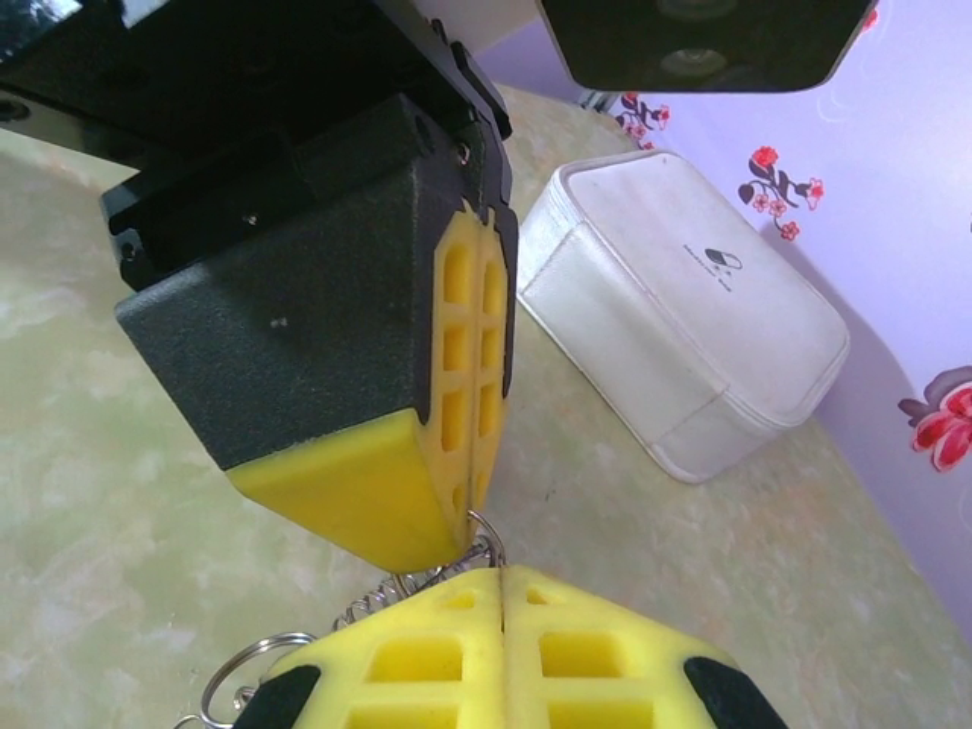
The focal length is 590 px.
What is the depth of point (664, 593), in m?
0.381
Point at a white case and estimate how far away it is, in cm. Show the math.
Pixel: (714, 348)
Edges: (560, 168), (784, 430)
Size in the image = √((784 − 560)² + (430 − 168)²) = 345 px
Actual size ≈ 24.6 cm
Distance = focal length × actual size / size in the image = 590 × 24.6 / 345 = 42.1 cm
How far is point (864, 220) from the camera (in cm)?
58.9
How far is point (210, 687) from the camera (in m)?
0.243
